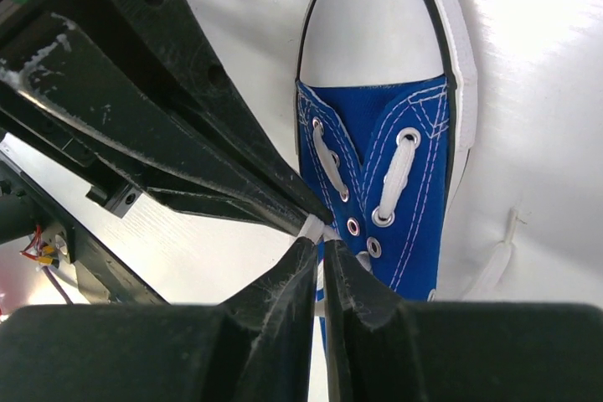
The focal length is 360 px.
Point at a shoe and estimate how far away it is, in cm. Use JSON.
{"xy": [386, 77], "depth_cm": 14.1}
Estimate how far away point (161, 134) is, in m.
0.12
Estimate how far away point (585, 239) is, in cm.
15.9
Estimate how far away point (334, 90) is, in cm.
15.9
